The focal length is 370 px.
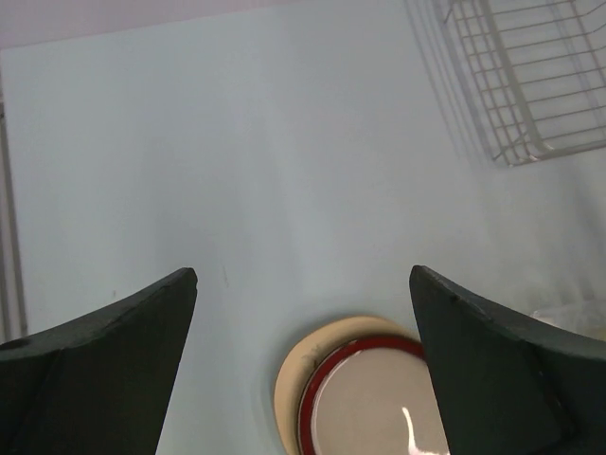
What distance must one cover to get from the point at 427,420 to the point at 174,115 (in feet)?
1.672

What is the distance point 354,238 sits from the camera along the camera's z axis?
0.493 meters

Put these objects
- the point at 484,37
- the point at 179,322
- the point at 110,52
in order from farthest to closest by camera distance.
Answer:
the point at 484,37
the point at 110,52
the point at 179,322

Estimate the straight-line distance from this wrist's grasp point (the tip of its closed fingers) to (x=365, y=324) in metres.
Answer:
0.327

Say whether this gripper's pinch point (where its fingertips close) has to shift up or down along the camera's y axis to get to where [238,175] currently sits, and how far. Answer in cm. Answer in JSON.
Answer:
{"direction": "up", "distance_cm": 9.1}

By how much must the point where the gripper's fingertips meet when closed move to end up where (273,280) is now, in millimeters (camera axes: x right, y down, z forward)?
(-41, 46, 326)

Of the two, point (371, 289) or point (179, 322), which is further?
point (371, 289)

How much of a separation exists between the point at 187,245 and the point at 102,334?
40.4 centimetres

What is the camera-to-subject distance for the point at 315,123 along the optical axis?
521 mm

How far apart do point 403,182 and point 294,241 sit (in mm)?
174

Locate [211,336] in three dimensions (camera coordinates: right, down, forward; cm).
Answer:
(-11.7, 13.1, 45.6)

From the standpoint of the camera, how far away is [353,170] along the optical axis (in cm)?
51.2

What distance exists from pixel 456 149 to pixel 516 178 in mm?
96

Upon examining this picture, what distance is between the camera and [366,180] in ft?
1.674

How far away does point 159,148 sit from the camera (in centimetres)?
49.9

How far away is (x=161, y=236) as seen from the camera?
0.476m

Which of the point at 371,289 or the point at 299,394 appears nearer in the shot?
the point at 299,394

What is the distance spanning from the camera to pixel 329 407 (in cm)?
43.4

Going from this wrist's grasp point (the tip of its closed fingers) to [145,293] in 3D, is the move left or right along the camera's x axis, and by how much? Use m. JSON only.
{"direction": "left", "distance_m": 0.048}

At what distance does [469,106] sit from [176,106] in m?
0.424

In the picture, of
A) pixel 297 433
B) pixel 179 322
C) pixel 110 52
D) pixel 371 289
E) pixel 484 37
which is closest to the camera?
pixel 179 322

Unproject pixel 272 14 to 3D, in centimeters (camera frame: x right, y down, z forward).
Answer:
(-5.1, -32.4, 55.3)

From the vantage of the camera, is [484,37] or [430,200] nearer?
[430,200]

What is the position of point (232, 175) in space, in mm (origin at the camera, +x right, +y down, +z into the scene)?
(-99, -74, 498)

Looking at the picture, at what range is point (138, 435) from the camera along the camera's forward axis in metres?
0.102

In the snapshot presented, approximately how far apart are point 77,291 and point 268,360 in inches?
9.95

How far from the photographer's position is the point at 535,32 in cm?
58.2
